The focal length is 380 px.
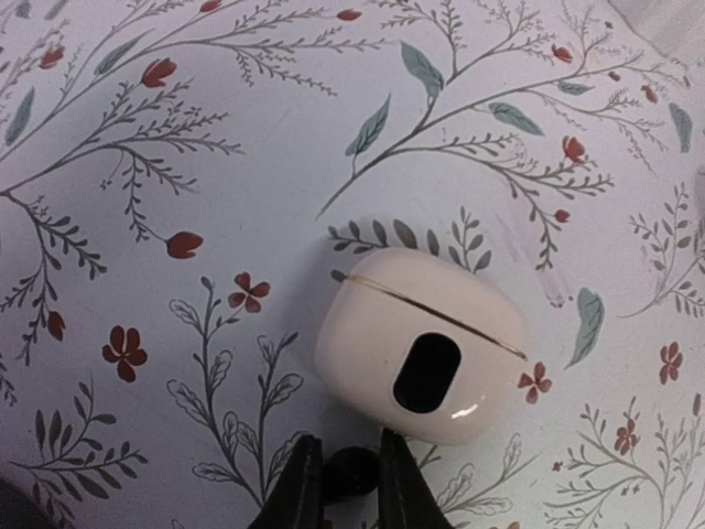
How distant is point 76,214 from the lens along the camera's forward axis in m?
0.110

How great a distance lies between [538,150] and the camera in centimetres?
12.2

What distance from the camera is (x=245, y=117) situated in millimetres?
120

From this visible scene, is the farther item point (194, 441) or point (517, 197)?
point (517, 197)

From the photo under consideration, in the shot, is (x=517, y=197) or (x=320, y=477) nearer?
(x=320, y=477)

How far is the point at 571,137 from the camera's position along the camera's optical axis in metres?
0.124

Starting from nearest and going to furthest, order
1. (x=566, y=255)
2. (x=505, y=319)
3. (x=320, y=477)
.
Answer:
(x=320, y=477) < (x=505, y=319) < (x=566, y=255)

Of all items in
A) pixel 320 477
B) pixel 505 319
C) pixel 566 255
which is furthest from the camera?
pixel 566 255

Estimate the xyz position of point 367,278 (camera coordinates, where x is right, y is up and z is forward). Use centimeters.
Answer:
(0.4, -0.5, 9.3)

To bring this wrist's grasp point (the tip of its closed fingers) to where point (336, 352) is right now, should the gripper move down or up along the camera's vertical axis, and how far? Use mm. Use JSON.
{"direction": "up", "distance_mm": 30}

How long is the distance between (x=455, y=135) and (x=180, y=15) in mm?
129

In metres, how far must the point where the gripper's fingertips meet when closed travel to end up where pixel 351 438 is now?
0.006

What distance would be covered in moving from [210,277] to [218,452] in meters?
0.053

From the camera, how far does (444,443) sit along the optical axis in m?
0.082

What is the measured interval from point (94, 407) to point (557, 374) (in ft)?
0.496

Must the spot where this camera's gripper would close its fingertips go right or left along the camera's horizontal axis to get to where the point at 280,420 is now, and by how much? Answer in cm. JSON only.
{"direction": "left", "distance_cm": 2.0}

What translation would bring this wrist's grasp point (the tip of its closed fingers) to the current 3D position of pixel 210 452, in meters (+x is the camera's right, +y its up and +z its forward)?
(-0.041, -0.005, 0.003)

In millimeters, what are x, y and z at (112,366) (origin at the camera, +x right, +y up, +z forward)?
(-75, -34, 100)

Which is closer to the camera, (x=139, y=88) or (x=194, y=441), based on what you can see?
(x=194, y=441)

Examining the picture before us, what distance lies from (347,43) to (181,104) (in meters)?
0.067

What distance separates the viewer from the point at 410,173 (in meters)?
0.117

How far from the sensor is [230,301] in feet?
0.349

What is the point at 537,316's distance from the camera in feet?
0.357

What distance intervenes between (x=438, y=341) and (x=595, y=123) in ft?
0.390

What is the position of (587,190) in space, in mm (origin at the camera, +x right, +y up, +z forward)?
(89, 26, 120)

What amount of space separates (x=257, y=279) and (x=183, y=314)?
0.025m

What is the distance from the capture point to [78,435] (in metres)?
0.094
